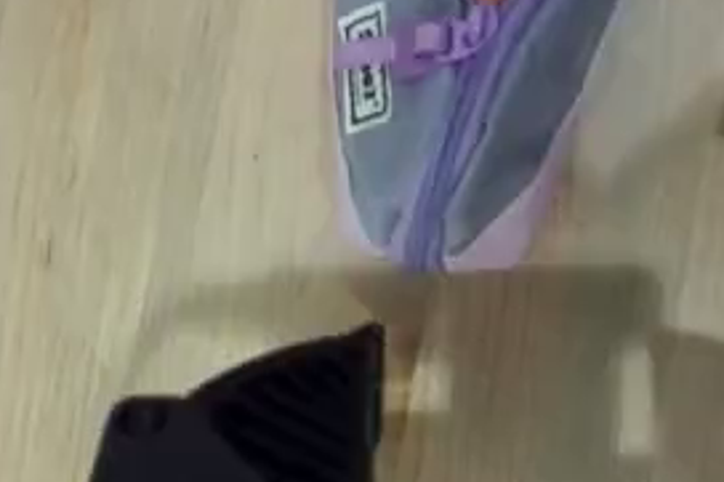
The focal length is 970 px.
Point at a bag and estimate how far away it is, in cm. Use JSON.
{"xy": [459, 70], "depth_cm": 28.0}
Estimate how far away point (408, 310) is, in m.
0.362
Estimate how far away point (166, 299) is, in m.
0.368
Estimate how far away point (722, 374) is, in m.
0.355
